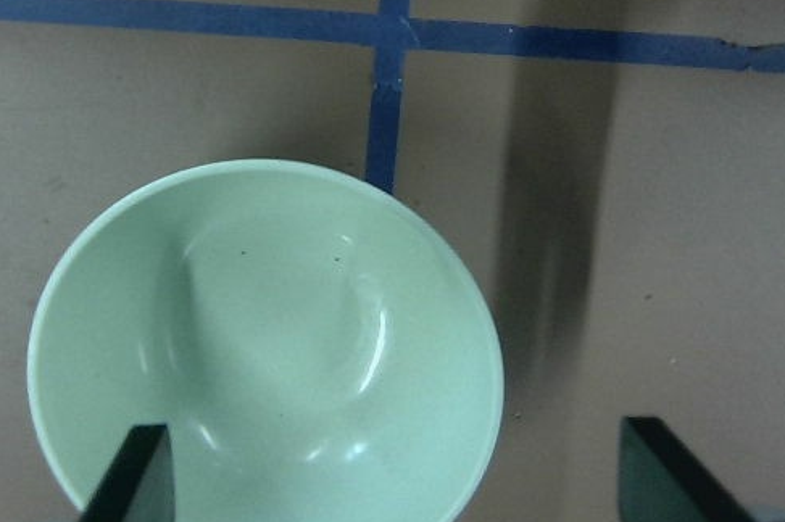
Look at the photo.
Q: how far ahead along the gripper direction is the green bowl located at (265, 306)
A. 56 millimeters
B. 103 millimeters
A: B
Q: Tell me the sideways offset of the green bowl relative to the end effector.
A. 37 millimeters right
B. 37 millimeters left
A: B
